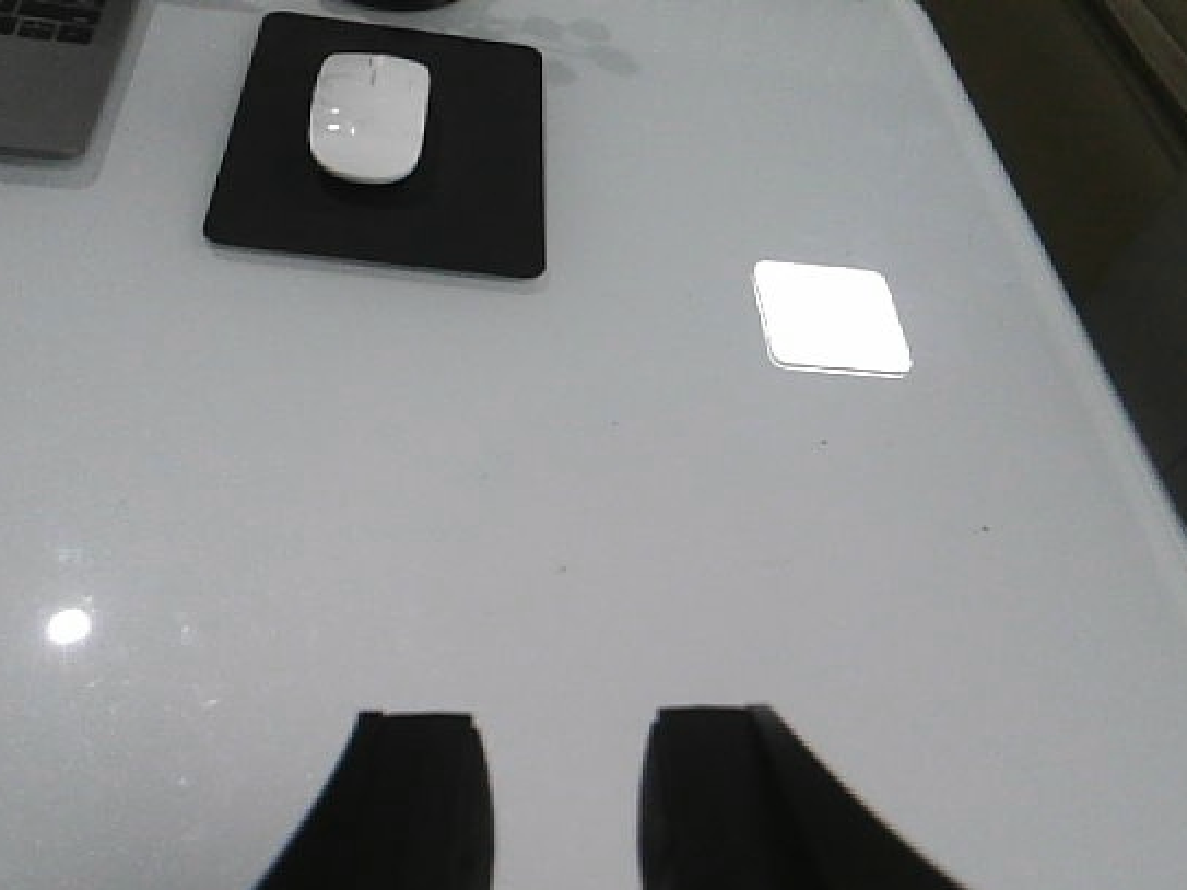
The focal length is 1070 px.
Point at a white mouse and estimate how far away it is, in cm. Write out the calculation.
Position in the image: (370, 97)
Opposite edges: (310, 111), (425, 125)
Size in the image = √((425 - 310)² + (125 - 111)²) = 116 px
Actual size ≈ 5.8 cm
Depth = focal length · actual size / size in the image = 1070 · 5.8 / 116 = 53.5 cm
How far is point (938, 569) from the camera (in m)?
0.46
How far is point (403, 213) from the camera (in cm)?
54.1
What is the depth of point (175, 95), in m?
0.57
